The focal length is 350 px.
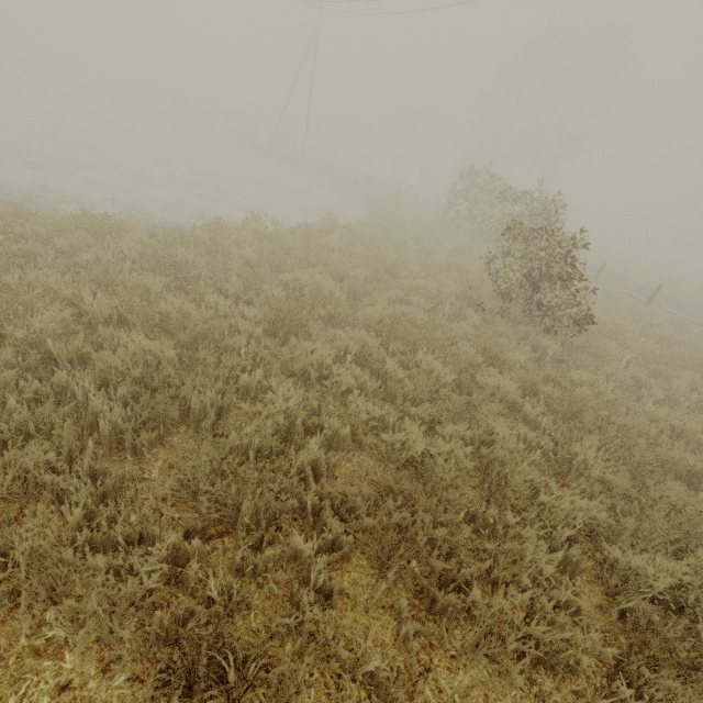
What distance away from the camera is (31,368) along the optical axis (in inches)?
140

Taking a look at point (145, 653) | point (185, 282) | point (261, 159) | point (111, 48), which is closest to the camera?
point (145, 653)

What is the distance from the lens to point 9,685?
6.26ft

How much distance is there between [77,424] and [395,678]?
10.4 ft

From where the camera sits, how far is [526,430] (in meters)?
4.82

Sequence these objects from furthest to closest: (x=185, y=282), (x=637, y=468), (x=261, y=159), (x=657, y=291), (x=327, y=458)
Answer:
1. (x=261, y=159)
2. (x=657, y=291)
3. (x=185, y=282)
4. (x=637, y=468)
5. (x=327, y=458)

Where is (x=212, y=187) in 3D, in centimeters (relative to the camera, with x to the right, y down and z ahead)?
(-642, -759, 1625)

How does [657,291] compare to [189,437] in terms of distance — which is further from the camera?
[657,291]

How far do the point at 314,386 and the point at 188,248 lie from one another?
158 inches

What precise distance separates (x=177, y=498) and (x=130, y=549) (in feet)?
2.21

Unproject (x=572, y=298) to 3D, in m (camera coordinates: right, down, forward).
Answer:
(4.81, -1.16, 7.63)

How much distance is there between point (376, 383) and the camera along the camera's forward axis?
17.5 feet

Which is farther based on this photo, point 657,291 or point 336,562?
point 657,291

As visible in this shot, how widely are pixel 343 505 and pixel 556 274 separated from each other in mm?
7056

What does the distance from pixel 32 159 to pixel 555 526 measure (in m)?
17.9

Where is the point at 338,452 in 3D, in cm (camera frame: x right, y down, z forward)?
(-14, 113, 396)

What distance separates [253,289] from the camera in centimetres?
655

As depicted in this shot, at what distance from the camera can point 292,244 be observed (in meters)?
9.30

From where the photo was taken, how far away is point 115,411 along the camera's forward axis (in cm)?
316

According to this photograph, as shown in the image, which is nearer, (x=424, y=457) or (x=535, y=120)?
(x=424, y=457)
